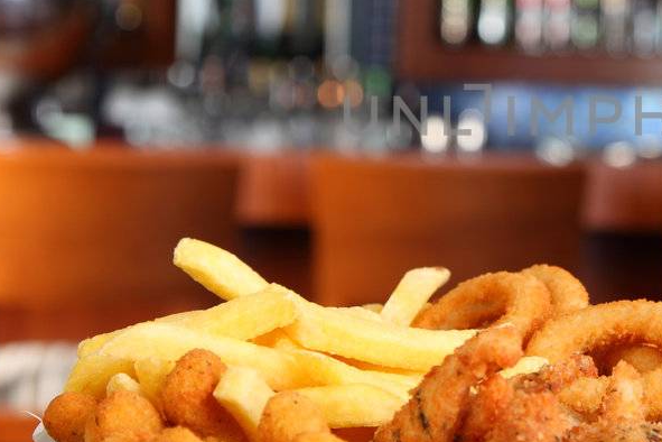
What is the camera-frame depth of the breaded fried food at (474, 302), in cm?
93.4
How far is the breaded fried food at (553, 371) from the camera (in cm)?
78.0
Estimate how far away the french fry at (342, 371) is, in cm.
87.9
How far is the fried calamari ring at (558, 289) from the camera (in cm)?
91.3
